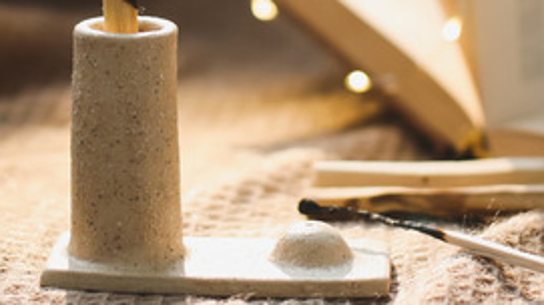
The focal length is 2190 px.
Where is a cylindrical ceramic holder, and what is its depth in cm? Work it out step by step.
Pixel: (125, 145)
Edges: (123, 35), (129, 265)
Span in the image = sqrt((129 - 123)^2 + (265 - 35)^2) = 230 px
Physical span ≈ 7.3 cm
Distance from the camera = focal length * physical span / span in the image = 2190 * 7.3 / 230 = 69.5 cm
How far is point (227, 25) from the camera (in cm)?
105.4
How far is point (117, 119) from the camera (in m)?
0.694
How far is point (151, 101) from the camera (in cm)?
69.6
